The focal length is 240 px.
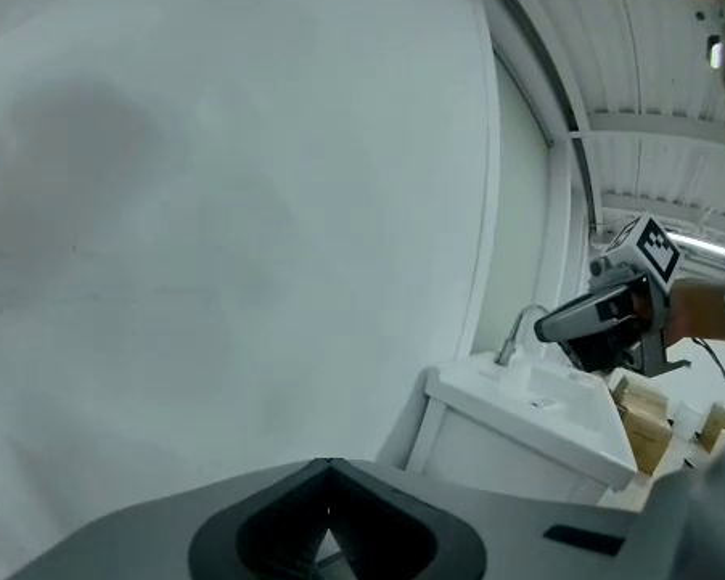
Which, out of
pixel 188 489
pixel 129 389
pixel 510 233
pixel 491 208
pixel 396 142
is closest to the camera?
pixel 129 389

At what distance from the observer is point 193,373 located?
10.55 inches

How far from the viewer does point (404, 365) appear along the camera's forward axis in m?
0.552

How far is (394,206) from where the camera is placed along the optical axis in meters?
0.467

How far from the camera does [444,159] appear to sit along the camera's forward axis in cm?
55.4

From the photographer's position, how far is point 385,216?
45.5 cm

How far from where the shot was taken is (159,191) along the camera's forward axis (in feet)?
0.751

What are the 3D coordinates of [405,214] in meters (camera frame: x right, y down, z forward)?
(0.087, -0.151, 0.489)

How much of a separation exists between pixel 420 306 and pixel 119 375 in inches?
22.25

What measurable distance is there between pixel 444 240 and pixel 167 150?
553mm

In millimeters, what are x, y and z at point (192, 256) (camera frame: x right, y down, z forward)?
(-209, -50, 261)

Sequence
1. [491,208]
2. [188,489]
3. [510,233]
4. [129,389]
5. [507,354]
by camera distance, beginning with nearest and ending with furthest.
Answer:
[129,389], [188,489], [491,208], [507,354], [510,233]

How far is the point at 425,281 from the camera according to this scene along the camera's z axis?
55.3cm

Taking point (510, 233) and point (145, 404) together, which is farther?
point (510, 233)

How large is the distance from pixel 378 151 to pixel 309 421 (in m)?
0.515

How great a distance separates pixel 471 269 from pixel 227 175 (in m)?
0.635

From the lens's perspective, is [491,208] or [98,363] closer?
[98,363]

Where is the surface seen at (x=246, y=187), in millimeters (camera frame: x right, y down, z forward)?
(-148, -143, 297)

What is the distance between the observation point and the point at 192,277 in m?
0.263

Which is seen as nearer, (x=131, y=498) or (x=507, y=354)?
(x=131, y=498)

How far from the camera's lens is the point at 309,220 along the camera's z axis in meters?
0.361

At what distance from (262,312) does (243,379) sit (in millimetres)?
108

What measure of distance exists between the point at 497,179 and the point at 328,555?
1.359m
